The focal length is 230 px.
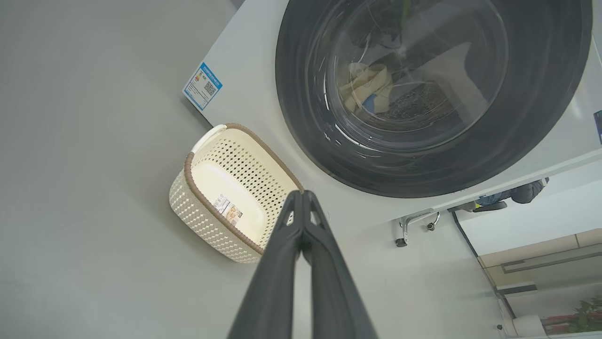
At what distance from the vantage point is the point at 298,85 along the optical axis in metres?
0.446

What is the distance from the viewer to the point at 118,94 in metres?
0.477

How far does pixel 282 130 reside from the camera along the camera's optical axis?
0.531m

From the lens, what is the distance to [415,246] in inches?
57.96

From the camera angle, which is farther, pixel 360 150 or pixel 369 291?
pixel 369 291

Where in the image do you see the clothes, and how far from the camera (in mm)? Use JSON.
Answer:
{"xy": [365, 87], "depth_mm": 514}

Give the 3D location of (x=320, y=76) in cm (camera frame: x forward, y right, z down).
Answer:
(44.3, 3.7, -17.6)

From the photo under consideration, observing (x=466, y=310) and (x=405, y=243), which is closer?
(x=405, y=243)

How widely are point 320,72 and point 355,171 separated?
0.217m

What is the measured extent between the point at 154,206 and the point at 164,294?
0.523 feet

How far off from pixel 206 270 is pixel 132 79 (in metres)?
0.464

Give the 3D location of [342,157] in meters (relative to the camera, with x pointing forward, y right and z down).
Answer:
(0.488, 0.088, -0.018)

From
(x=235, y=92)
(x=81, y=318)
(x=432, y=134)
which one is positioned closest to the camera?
(x=81, y=318)

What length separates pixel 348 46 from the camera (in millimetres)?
432

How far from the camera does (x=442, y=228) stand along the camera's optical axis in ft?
7.513

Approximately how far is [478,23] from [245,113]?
0.464m

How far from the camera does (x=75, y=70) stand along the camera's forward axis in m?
0.432

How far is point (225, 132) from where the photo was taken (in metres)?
0.488
